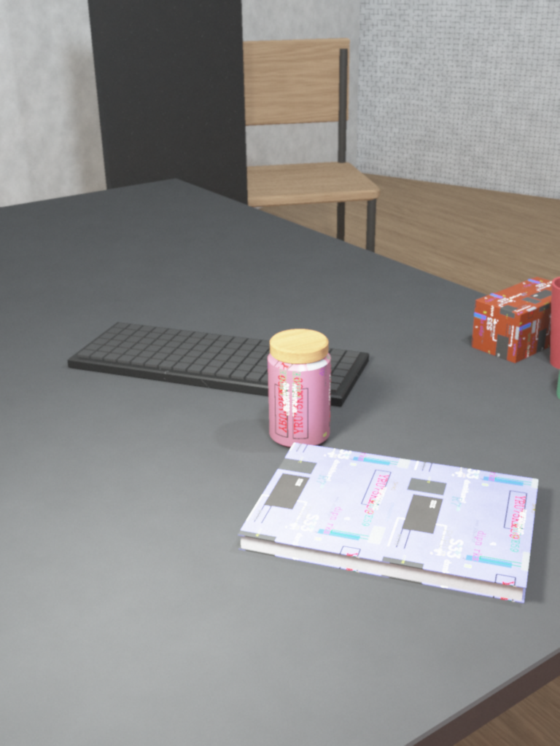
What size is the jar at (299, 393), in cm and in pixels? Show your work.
Real span: about 11.8 cm
Endpoints: (299, 329), (299, 443)
Apparent span = 443 - 329 = 114 px
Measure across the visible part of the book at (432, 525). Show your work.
Real span: about 24.1 cm
Endpoints: (259, 499), (530, 541)
Apparent span = sqrt((530 - 259)^2 + (541 - 499)^2) = 274 px
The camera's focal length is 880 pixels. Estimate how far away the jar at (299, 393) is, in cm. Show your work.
Distance = focal length * real span / apparent span = 880 * 11.8 / 114 = 91.1 cm
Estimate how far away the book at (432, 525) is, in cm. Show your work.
Distance = focal length * real span / apparent span = 880 * 24.1 / 274 = 77.4 cm
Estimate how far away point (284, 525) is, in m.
0.773
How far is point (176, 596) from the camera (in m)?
0.714
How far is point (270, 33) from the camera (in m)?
3.944
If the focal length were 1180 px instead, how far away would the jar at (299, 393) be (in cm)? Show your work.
Distance = focal length * real span / apparent span = 1180 * 11.8 / 114 = 122.1 cm
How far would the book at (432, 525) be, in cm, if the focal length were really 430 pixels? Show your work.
Distance = focal length * real span / apparent span = 430 * 24.1 / 274 = 37.8 cm
